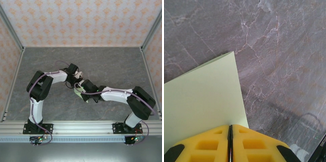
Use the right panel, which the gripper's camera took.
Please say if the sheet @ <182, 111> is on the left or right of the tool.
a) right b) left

b) left

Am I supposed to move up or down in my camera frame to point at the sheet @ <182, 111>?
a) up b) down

a) up

